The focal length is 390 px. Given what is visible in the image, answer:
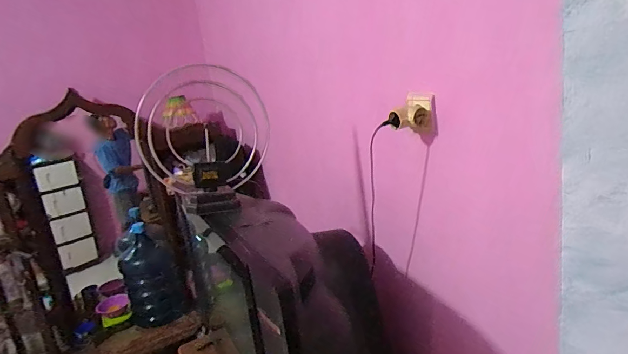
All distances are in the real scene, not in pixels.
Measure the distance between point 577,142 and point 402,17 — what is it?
3.637 feet

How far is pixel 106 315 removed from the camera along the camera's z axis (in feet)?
6.41

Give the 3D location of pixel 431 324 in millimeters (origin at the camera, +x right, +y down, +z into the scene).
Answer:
(331, 415, 1100)

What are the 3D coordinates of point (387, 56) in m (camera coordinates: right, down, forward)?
(0.256, -0.417, 1.355)

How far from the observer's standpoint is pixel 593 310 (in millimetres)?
339

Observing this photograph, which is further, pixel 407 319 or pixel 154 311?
pixel 154 311

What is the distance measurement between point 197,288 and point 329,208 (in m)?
0.85

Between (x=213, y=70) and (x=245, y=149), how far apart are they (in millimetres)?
206

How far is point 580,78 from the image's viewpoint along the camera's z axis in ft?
0.97

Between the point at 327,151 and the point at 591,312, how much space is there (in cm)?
120.6

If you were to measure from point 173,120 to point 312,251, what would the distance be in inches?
46.15

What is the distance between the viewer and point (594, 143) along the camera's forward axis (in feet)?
0.99

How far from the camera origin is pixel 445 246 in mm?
1005

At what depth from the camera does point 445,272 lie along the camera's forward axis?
1022 millimetres

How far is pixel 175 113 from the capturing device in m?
1.82

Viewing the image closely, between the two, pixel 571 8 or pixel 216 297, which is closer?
pixel 571 8

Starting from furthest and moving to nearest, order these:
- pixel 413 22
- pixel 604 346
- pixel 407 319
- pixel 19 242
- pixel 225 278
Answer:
pixel 19 242 > pixel 225 278 > pixel 413 22 > pixel 407 319 > pixel 604 346

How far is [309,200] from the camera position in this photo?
1.58m

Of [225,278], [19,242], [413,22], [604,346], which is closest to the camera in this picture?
[604,346]

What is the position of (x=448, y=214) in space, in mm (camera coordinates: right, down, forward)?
(335, 94, 975)

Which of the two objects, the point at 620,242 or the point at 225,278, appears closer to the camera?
the point at 620,242

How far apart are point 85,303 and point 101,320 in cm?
22.9

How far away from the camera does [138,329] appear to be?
1975 millimetres
